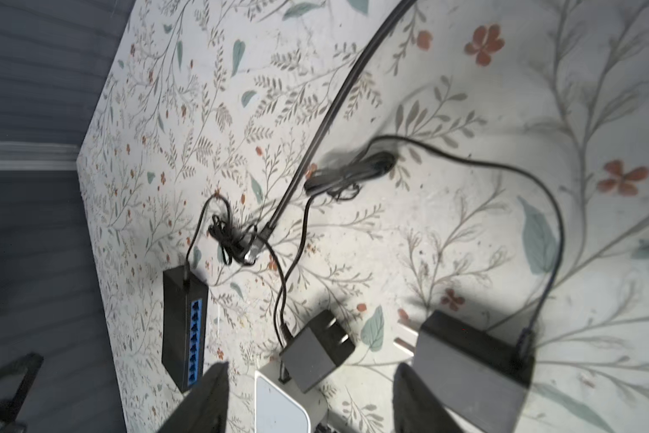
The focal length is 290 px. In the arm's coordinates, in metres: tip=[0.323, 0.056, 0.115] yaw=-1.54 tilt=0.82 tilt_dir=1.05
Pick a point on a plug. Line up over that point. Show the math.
Plug: pixel (321, 347)
Spot straight below the gripper: (424, 292)
Error right in the picture ≈ -0.061 m
Error up in the picture ≈ -0.043 m
Picture right, in the arm's axes = (cos(yaw), sin(yaw)) = (cos(-1.54), sin(-1.54)) = (0.031, -1.000)
Picture up, in the arm's axes = (-sin(yaw), cos(yaw)) = (1.000, 0.031)
Move = error right * picture right + error up * picture up = -0.061 * (0.031, -1.000) + (-0.043) * (1.000, 0.031) = (-0.045, 0.060) m
Target = tip + move = (0.323, 0.056) + (-0.045, 0.060) = (0.278, 0.116) m
Length of the move = sqrt((-0.045)^2 + 0.060^2) = 0.075 m
Lined up to begin with (within 0.02 m)? 0.075 >= 0.02, so no
